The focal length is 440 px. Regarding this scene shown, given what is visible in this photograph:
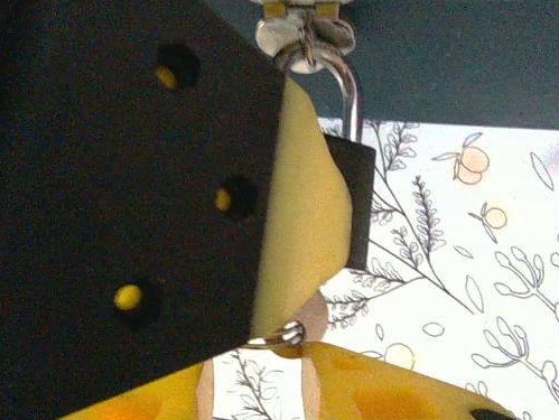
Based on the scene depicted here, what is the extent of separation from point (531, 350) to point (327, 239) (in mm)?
99

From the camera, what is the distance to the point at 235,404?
13.3cm

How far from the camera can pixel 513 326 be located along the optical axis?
0.454 ft

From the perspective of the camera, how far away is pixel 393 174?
149mm

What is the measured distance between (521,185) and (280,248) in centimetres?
11.9

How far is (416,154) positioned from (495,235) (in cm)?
3.6

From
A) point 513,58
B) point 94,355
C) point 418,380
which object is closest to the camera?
point 94,355

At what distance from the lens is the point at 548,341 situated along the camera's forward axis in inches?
5.41

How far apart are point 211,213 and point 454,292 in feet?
0.363

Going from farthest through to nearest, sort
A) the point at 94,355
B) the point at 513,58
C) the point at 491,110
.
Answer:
the point at 491,110 > the point at 513,58 > the point at 94,355

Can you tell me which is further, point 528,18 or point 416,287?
point 416,287

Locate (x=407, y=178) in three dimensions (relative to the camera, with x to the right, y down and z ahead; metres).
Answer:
(0.042, -0.011, 0.149)

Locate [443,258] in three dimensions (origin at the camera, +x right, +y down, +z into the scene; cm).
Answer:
(5.2, 1.5, 14.3)

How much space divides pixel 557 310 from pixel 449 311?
0.033 metres

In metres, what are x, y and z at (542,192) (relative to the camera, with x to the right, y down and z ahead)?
(0.086, -0.006, 0.148)

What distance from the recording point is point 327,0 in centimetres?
9.1

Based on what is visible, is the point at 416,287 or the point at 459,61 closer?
the point at 459,61

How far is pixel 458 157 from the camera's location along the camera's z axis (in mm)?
150

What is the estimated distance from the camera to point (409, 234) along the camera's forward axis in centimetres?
14.5

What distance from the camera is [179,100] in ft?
0.163

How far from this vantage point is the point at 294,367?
135 millimetres

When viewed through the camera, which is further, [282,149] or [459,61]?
[459,61]

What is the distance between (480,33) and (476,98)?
32 millimetres
